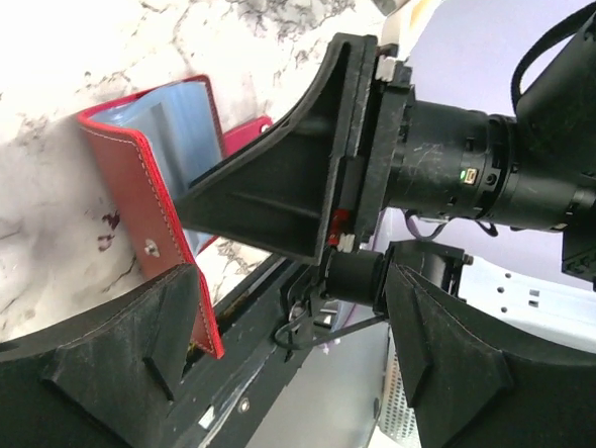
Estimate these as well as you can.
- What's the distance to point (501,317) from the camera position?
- 13.8 in
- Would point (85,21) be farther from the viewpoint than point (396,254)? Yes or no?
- no
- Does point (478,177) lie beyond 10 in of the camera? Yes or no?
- no
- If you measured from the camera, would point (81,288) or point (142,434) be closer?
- point (142,434)
